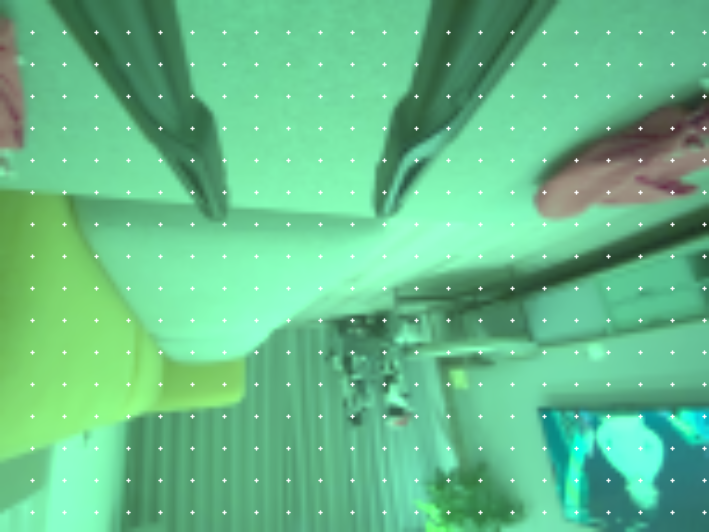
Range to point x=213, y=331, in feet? roughly 4.4 feet
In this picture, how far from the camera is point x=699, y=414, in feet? roughly 6.5 feet
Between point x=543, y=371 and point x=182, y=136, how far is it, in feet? roughly 10.6 feet
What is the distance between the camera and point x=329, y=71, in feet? roughly 0.8 feet
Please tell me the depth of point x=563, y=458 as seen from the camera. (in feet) roughly 8.8 feet
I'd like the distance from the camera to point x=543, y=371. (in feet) roughly 9.5 feet
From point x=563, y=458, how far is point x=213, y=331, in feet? roughly 8.4 feet
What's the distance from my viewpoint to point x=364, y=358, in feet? roughly 11.8 feet
